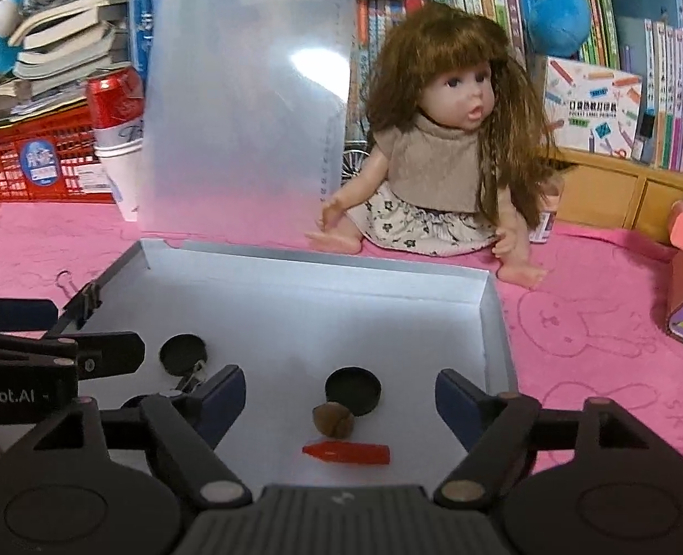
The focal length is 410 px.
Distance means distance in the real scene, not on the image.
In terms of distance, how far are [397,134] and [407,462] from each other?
27.3 cm

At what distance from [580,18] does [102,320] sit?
515 millimetres

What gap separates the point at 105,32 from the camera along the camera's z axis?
1.203ft

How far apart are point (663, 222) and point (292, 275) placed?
1.372 feet

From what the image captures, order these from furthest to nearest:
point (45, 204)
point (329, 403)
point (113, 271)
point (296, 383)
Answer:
point (45, 204) > point (113, 271) > point (296, 383) > point (329, 403)

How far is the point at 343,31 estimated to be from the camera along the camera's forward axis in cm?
35.8

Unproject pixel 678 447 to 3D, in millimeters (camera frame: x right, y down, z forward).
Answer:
(222, 113, 186)

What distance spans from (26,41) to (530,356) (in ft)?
2.24

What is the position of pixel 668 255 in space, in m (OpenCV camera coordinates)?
(0.363, -0.024, 0.352)

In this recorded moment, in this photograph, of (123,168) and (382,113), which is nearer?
(382,113)

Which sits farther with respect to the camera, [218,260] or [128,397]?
[218,260]

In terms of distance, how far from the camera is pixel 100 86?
13.42 inches

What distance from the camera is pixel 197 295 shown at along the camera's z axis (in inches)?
12.41

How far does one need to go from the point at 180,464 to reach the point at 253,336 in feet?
0.72

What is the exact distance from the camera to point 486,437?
0.240 ft

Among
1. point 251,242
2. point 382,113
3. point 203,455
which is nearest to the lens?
point 203,455

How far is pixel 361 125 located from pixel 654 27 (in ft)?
1.16

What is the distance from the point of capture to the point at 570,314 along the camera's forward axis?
0.990 ft

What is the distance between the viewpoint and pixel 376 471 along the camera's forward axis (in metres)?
0.20

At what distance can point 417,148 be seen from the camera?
0.35 meters

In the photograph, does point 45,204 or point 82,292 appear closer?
point 82,292

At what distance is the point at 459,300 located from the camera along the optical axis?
305 millimetres

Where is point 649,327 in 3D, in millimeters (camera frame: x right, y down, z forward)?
(264, 43, 281)
